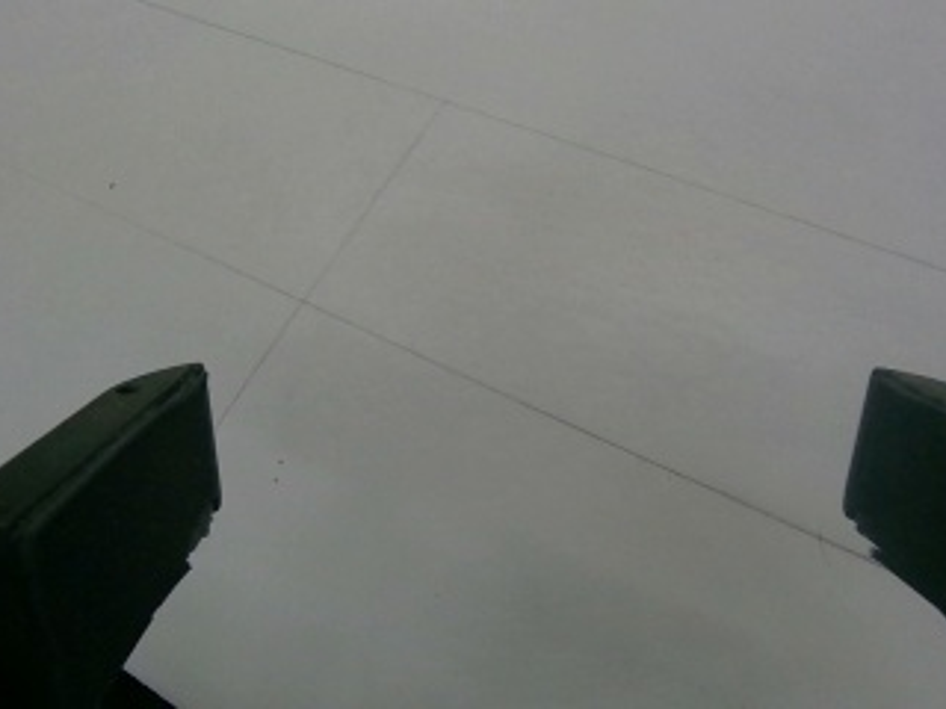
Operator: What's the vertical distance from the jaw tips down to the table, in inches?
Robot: 2.7
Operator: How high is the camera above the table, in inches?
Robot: 6.8
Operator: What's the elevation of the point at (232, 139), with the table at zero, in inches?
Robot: 0.0
